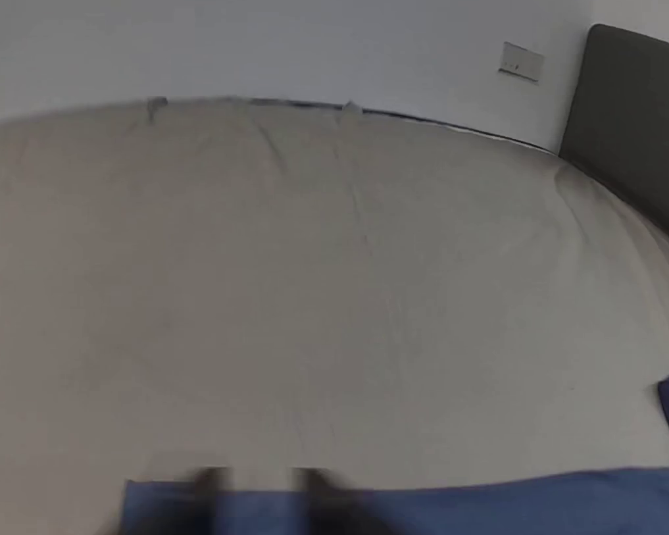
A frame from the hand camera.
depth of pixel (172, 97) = 0.85 m
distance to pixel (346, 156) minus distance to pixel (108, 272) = 0.33 m
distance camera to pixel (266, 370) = 0.24 m
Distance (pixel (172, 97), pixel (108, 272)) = 0.75 m
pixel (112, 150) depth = 0.53 m
